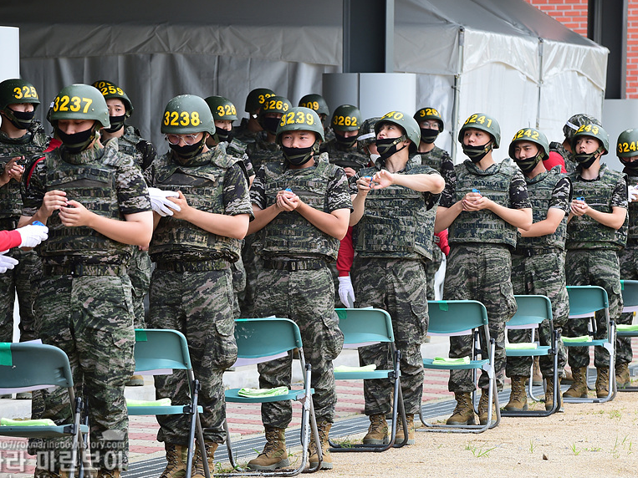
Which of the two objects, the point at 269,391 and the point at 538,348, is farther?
the point at 538,348

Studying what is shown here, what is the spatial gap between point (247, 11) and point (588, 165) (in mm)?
8406

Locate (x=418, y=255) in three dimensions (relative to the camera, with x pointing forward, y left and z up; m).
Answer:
(15.74, -0.66, -0.11)

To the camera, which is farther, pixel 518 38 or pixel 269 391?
pixel 518 38

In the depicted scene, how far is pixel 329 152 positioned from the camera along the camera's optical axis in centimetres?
2132

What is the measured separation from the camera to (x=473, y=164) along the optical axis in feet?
57.8

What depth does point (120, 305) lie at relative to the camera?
1107 centimetres

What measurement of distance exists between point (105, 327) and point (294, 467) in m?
3.19

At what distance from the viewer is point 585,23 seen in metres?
38.1

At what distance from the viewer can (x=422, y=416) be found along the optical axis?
1762 cm

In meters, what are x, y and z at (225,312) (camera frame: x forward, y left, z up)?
(12.58, 0.50, -0.39)

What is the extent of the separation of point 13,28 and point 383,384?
12.7ft

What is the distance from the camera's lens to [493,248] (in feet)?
56.9

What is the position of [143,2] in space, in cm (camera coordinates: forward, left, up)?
(2773, 206, 278)

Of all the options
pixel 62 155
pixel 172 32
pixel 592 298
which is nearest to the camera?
pixel 62 155

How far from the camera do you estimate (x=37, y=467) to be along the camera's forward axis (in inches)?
464

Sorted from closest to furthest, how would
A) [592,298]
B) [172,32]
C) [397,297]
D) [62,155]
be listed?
[62,155], [397,297], [592,298], [172,32]

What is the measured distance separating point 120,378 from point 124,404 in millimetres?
244

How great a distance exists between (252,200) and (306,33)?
13679 mm

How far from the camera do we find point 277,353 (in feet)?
43.3

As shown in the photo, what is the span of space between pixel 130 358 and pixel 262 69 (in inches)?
659

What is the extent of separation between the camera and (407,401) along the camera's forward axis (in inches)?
635

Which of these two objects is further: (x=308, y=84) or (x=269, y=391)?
(x=308, y=84)
